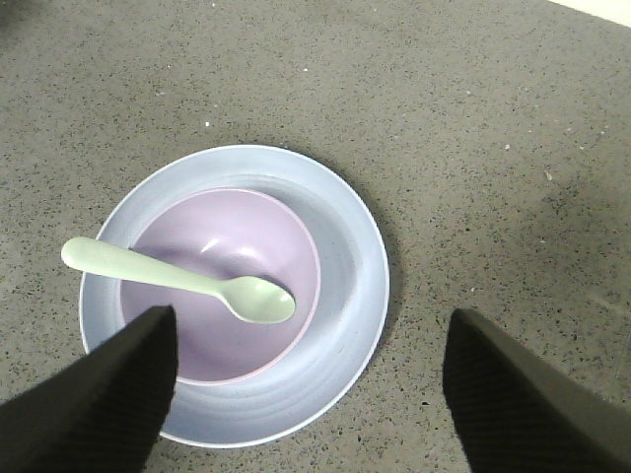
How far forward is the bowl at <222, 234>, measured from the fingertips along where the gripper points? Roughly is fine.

10 inches

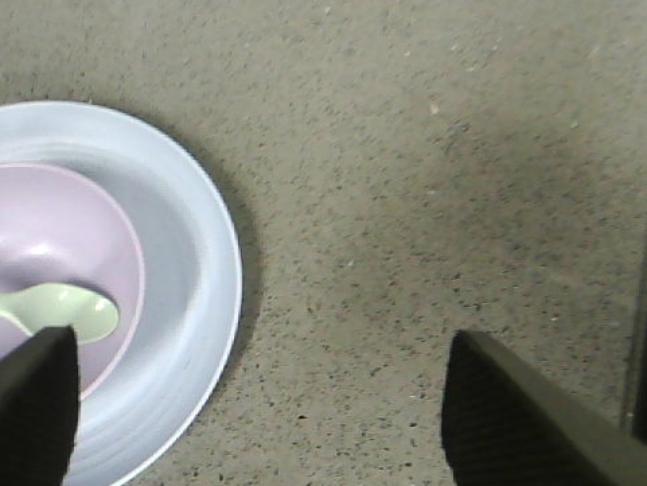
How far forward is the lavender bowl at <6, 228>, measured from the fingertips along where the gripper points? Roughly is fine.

9 inches

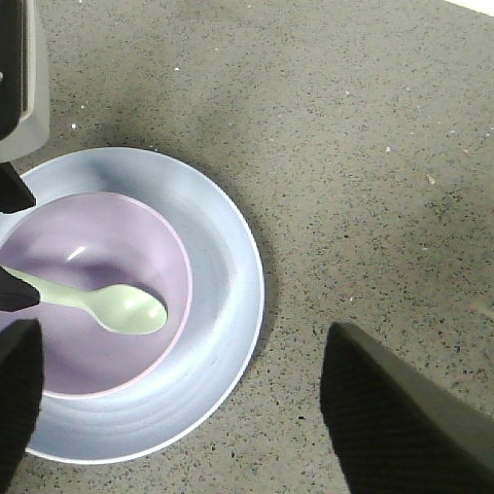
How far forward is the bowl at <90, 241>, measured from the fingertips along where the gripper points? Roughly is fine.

10 inches

